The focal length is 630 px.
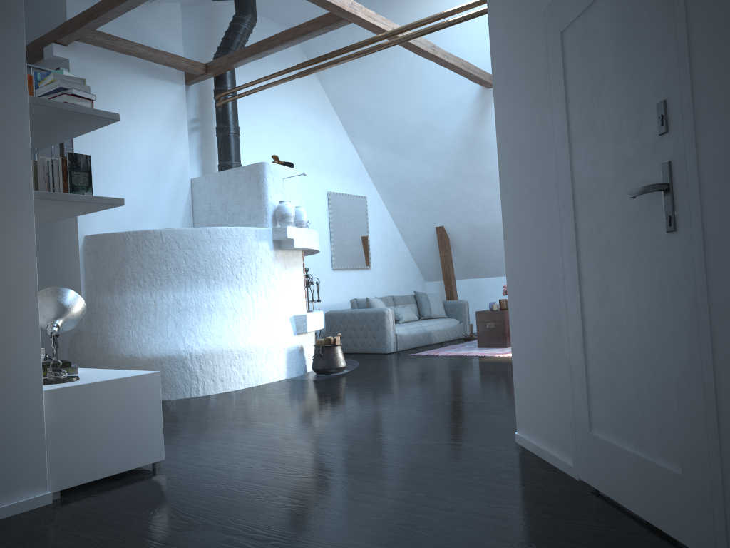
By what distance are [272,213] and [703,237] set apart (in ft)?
17.6

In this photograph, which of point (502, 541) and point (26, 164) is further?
point (26, 164)

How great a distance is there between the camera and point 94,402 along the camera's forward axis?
3075mm

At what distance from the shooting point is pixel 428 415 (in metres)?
4.25

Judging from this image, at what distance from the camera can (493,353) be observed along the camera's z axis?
767cm

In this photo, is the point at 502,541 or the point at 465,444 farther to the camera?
the point at 465,444

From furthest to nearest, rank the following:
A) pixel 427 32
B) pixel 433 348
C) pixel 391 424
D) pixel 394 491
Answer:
pixel 433 348
pixel 427 32
pixel 391 424
pixel 394 491

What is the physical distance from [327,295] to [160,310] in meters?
3.79

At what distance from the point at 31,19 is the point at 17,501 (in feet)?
19.1

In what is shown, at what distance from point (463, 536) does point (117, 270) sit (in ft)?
16.2

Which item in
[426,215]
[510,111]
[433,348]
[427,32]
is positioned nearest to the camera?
[510,111]

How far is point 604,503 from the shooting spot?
2.41 metres

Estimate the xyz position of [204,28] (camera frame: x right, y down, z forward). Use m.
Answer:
(-2.03, -3.09, 7.96)

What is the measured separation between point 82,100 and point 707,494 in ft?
10.4

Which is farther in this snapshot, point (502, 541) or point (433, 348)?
point (433, 348)

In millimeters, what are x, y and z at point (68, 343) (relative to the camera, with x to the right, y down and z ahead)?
(-3014, 706, 6417)

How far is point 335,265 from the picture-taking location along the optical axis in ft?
31.7

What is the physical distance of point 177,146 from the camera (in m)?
7.28

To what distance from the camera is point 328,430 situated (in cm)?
399

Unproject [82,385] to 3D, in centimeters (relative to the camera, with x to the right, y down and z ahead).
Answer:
(-136, 54, 303)

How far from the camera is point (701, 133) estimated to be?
5.83ft

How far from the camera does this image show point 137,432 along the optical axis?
128 inches

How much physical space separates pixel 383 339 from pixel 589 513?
619 centimetres
